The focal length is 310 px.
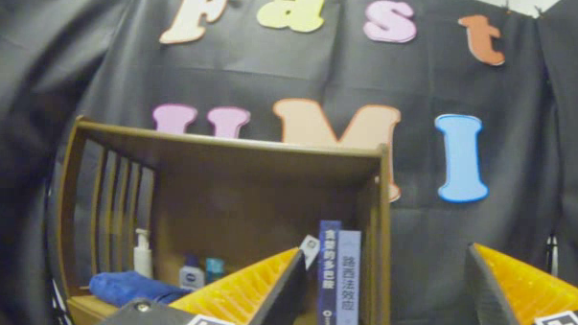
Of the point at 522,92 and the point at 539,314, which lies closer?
the point at 539,314

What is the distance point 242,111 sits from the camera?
911 millimetres

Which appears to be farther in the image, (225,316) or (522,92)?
(522,92)

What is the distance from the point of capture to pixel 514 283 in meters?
0.093

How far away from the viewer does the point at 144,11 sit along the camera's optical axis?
98.6cm

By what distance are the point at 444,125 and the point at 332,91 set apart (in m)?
0.360

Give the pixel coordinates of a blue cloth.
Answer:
[133, 289]

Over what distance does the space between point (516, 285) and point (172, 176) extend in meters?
0.837

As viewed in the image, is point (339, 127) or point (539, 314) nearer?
point (539, 314)

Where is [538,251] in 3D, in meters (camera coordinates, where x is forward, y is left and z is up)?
(0.706, -0.724, -0.350)

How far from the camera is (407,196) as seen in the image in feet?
2.595

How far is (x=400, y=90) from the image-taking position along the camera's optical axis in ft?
2.947

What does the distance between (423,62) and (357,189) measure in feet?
1.870

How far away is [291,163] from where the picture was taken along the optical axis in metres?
0.522

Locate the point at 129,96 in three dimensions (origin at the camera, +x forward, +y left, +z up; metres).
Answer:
(0.917, 0.540, 0.218)

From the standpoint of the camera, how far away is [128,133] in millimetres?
486

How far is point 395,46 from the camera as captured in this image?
95.4cm

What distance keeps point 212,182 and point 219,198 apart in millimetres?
53
